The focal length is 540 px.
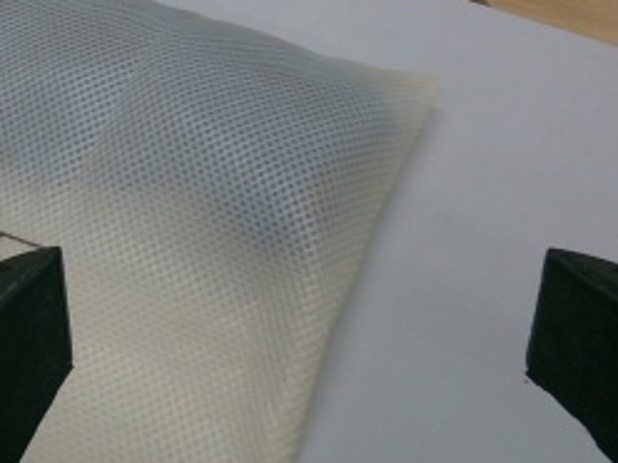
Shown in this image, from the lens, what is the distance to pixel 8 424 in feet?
0.232

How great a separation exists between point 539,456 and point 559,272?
0.174m

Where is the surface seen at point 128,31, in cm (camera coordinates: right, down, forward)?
(-9.7, -10.7, 28.1)

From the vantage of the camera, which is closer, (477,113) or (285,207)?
(285,207)

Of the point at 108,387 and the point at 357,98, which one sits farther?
the point at 357,98

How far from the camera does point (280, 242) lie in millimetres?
241

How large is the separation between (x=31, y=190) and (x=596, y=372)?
0.811 ft

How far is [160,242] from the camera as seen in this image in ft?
0.807

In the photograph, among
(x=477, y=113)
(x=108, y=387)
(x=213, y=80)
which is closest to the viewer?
(x=108, y=387)

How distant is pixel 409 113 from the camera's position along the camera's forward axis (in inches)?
11.63

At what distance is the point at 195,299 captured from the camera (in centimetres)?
24.0

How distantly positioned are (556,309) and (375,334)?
161mm

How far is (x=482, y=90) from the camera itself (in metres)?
0.333

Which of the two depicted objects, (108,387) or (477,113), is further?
(477,113)

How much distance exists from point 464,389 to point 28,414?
0.670 feet

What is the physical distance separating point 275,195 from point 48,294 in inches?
6.54

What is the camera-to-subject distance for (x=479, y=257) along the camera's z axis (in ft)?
0.908

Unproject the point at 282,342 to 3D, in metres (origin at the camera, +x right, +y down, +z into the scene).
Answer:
(-0.012, 0.047, 0.229)

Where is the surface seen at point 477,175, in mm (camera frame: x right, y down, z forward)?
(89, -30, 301)

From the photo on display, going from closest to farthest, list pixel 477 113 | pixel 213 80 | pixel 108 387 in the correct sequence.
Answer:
pixel 108 387 < pixel 213 80 < pixel 477 113

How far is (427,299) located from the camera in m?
0.263

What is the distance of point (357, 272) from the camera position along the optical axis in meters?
0.265
